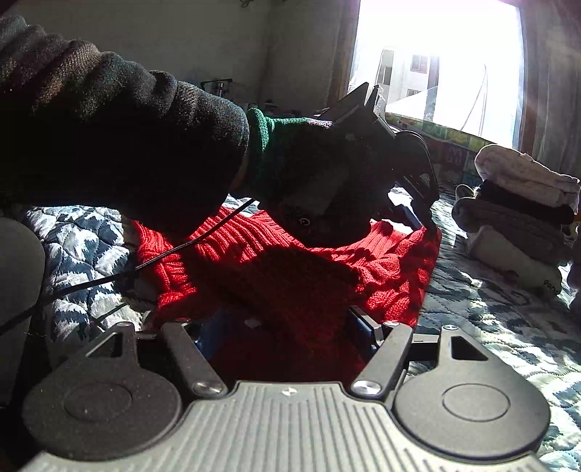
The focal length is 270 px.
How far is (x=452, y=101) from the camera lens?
1.357 metres

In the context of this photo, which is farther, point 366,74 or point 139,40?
point 366,74

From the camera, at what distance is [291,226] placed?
0.654ft

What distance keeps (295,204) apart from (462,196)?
1.381 feet

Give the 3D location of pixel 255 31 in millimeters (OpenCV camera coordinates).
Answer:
(-281, -1889, 1829)

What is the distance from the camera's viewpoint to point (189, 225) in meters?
0.166

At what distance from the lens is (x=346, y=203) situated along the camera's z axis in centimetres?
20.1

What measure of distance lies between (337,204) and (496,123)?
1855mm

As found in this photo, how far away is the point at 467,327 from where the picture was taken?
205 mm

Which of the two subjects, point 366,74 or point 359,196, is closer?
point 359,196

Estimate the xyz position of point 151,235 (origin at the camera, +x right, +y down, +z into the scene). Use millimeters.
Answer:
(-133, -10, 243)

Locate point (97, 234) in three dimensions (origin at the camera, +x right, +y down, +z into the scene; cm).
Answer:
(-21.5, -1.2, 25.4)

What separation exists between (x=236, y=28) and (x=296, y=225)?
2371mm

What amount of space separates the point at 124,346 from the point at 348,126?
0.224 m

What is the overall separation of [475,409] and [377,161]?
21.6cm

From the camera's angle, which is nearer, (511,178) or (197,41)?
(511,178)

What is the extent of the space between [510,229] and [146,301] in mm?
519

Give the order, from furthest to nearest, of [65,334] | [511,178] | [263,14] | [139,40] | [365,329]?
1. [263,14]
2. [139,40]
3. [511,178]
4. [65,334]
5. [365,329]

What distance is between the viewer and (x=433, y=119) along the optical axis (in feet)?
4.881

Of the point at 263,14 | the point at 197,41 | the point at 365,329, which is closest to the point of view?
the point at 365,329

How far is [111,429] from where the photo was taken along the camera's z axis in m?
0.036

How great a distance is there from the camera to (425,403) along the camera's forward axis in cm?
4.7

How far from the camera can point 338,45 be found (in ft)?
5.514
